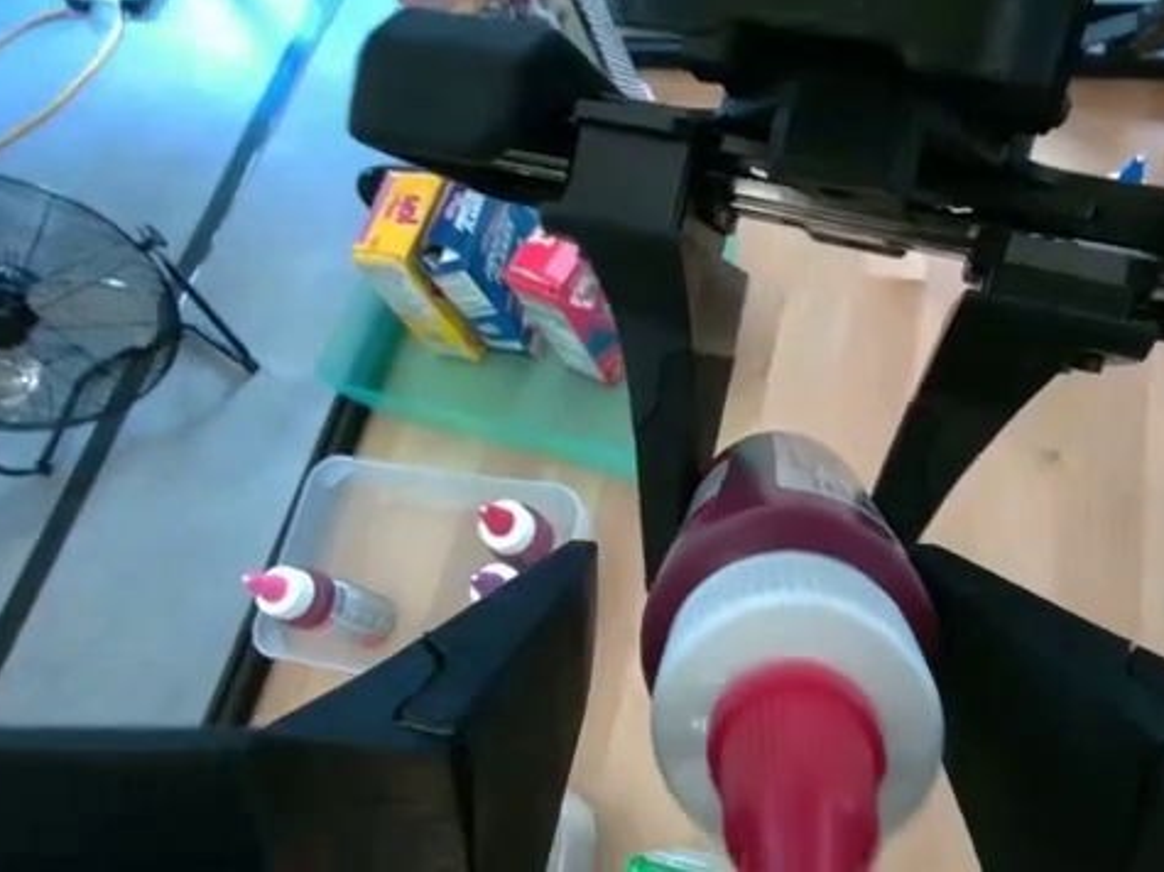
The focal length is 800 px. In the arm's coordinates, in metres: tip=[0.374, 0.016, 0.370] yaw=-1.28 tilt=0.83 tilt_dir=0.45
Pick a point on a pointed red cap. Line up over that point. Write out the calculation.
Pointed red cap: at (795, 723)
Spot straight below the gripper: (747, 577)
Error right in the image ~ 0.006 m
Error up in the image ~ -0.024 m
Image right, in the arm's axes = (cos(yaw), sin(yaw)) = (cos(-1.28), sin(-1.28)) = (0.287, -0.958)
Image up, in the arm's axes = (-sin(yaw), cos(yaw)) = (0.958, 0.287)
Move = error right * image right + error up * image up = 0.006 * (0.287, -0.958) + (-0.024) * (0.958, 0.287) = (-0.021, -0.013) m
Goal = tip + move = (0.374, 0.016) + (-0.021, -0.013) = (0.353, 0.003) m
Distance to move = sqrt((-0.021)**2 + (-0.013)**2) = 0.025 m
Lined up before the move (within 0.02 m)? 0.025 >= 0.02, so no
